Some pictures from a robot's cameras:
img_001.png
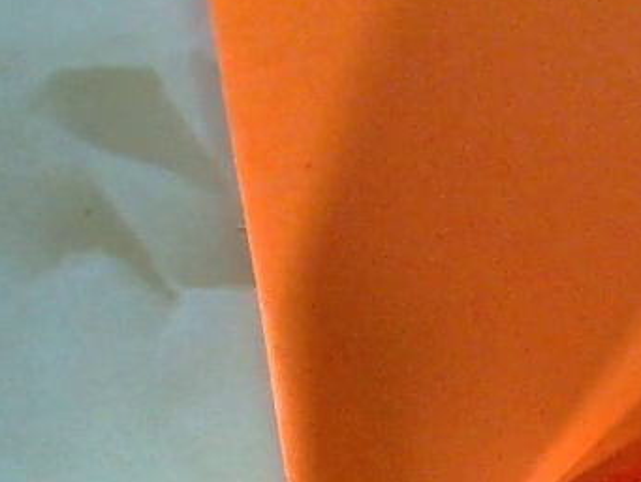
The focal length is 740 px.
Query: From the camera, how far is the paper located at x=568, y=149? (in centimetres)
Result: 8.4 centimeters
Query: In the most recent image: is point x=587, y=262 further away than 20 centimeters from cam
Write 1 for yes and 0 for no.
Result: 0
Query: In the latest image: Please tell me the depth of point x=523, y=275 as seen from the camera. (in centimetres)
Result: 8.5 centimeters
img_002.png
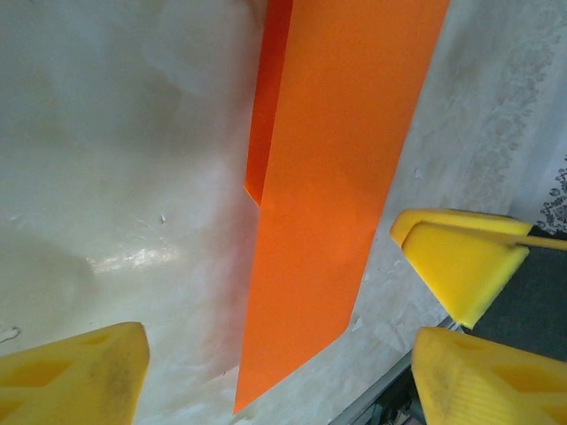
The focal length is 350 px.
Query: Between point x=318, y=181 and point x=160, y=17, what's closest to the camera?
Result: Point x=160, y=17
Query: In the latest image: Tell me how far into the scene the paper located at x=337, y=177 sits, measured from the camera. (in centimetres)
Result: 14.8 centimeters
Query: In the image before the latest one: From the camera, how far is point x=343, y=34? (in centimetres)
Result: 7.2 centimeters
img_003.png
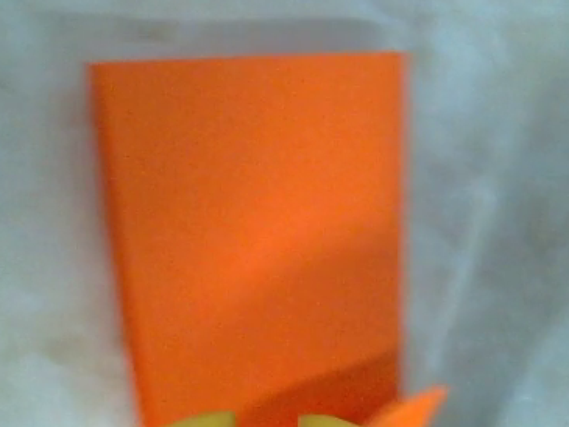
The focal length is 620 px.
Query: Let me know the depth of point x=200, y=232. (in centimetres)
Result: 15.3 centimeters
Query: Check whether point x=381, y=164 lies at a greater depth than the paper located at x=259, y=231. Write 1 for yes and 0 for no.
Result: 1
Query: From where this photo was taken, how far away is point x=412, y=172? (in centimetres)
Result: 21.1 centimeters
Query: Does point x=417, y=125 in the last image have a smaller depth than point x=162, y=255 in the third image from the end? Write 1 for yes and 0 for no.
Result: 0
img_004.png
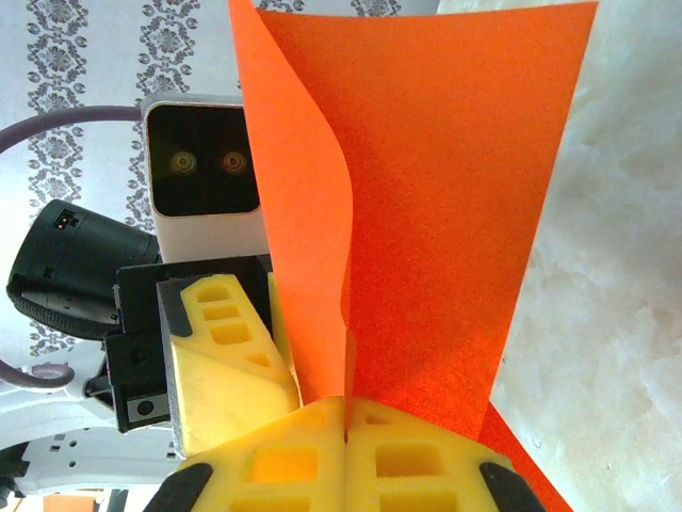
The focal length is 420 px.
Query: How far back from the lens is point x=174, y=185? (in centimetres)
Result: 15.5 centimeters
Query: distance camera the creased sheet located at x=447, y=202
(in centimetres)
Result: 9.3 centimeters
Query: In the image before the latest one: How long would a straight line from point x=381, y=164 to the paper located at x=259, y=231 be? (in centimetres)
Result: 5.1 centimeters
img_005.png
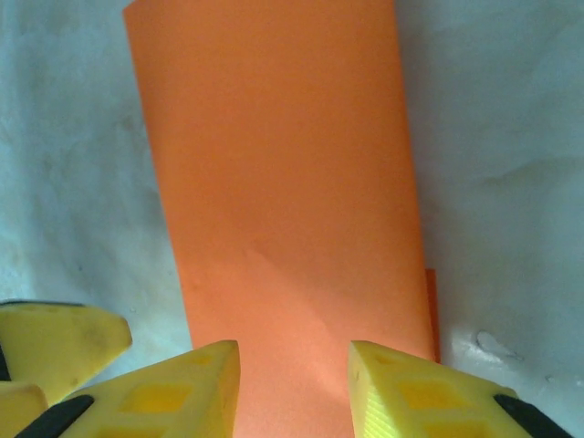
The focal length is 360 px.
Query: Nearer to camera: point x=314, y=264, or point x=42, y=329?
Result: Point x=314, y=264
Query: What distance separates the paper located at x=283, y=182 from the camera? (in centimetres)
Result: 11.9 centimeters
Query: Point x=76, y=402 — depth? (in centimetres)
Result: 6.2 centimeters
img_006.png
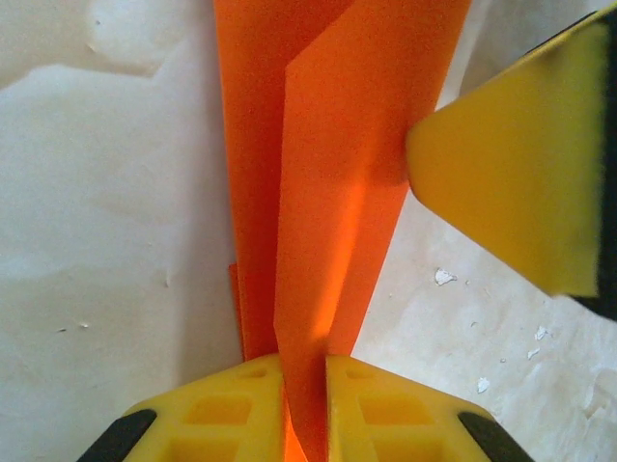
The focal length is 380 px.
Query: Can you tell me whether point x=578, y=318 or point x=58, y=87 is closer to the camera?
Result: Point x=58, y=87
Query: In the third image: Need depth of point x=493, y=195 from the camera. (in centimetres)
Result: 24.3 centimeters
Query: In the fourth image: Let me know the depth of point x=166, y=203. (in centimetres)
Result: 15.6 centimeters
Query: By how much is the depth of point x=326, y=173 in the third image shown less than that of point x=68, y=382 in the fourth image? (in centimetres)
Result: 10.9 centimeters
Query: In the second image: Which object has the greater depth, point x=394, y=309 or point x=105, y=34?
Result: Point x=394, y=309
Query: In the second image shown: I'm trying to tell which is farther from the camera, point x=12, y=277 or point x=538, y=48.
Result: Point x=538, y=48
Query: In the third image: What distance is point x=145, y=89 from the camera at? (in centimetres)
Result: 14.1 centimeters
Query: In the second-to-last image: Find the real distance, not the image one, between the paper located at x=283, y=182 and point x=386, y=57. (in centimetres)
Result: 4.8 centimeters
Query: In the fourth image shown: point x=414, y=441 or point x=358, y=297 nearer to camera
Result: Point x=414, y=441
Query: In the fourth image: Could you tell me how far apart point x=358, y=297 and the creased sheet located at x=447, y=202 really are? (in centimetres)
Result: 3.0 centimeters
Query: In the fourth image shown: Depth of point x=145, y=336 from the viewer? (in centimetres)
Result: 15.8 centimeters
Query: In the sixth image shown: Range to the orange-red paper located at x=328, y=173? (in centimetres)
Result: 8.6 centimeters
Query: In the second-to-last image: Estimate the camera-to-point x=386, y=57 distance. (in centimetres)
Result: 9.6 centimeters
